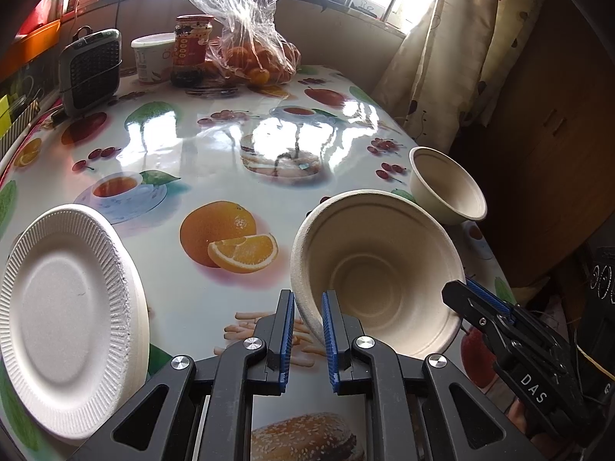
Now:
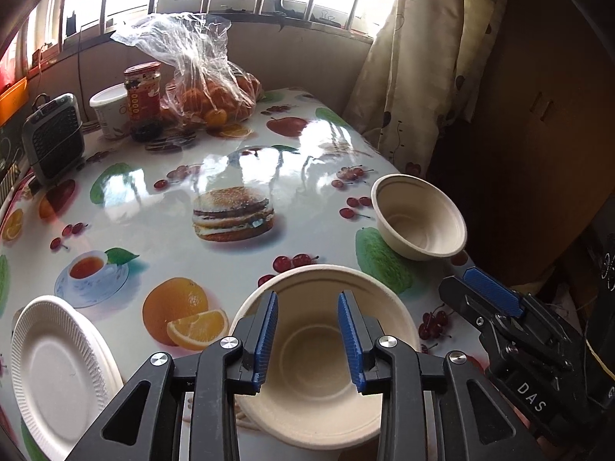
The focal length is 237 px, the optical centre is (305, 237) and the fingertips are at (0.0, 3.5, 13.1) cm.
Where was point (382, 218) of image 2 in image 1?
[418, 175]
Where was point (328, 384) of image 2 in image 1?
[375, 314]
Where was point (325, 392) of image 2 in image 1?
[372, 322]
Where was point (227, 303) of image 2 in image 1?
[276, 229]
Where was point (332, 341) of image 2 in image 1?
[380, 270]
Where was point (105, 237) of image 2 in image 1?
[140, 161]
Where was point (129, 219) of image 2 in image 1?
[168, 147]
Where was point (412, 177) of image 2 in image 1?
[441, 154]
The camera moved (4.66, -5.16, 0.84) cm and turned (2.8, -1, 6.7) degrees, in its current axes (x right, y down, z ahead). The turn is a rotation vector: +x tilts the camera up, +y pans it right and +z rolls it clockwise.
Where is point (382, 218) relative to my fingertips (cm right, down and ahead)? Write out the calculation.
In image 1: (418, 175)
Lens distortion: too large to triangulate
Depth ≈ 23.1 cm
Right of the camera ≈ 7.7 cm
Down from the camera ≈ -1.8 cm
From the fingertips = (right, down, depth) - fingertips = (7.7, -1.8, 23.1) - (0.0, 3.5, 13.1) = (7.7, -5.3, 10.0) cm
Between the fingers? no
